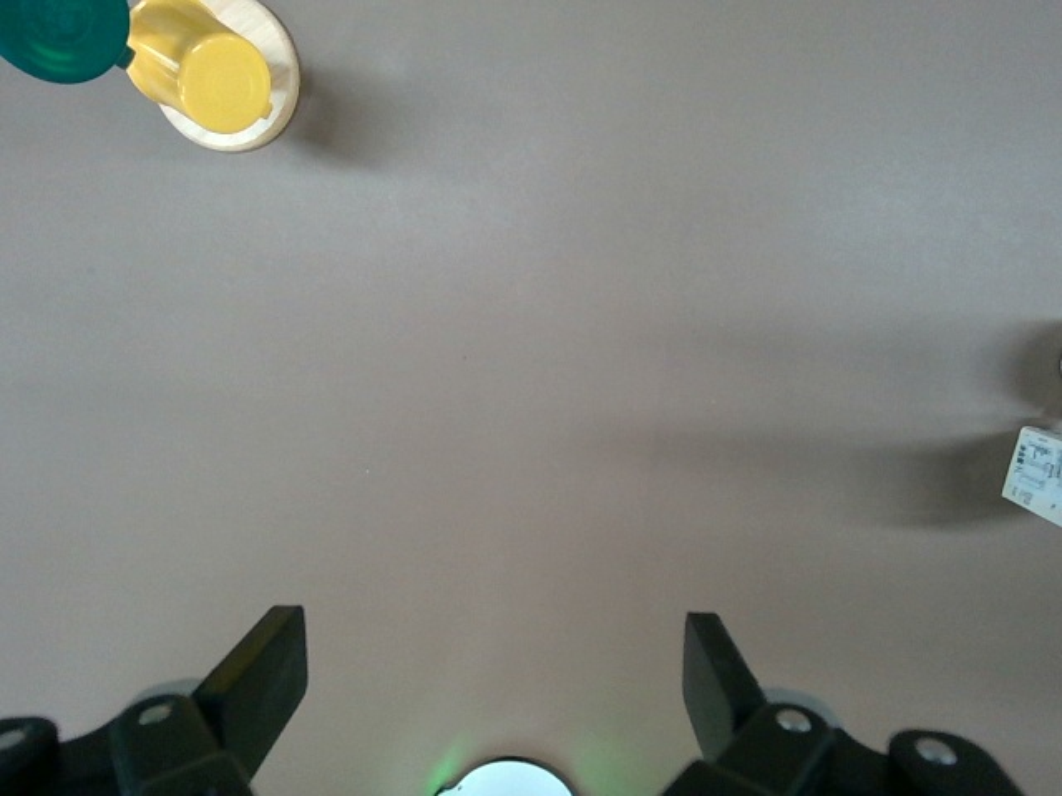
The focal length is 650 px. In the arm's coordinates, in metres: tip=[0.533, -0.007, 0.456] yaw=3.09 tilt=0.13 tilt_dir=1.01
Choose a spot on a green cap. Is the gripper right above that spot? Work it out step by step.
Green cap: at (57, 40)
Spot straight below the gripper: (555, 374)
Error right in the image ≈ -0.228 m
Error up in the image ≈ 0.211 m
Image right, in the arm's axes = (cos(yaw), sin(yaw)) = (cos(3.09), sin(3.09)) = (-0.999, 0.052)
Image up, in the arm's axes = (-sin(yaw), cos(yaw)) = (-0.052, -0.999)
Move = error right × image right + error up × image up = -0.228 × (-0.999, 0.052) + 0.211 × (-0.052, -0.999) = (0.217, -0.223) m
New position = tip + move = (0.533, -0.007) + (0.217, -0.223) = (0.750, -0.230) m
Length of the move = √(0.217² + (-0.223)²) = 0.311 m
Lined up (within 0.02 m)? 0.311 ≥ 0.02, so no
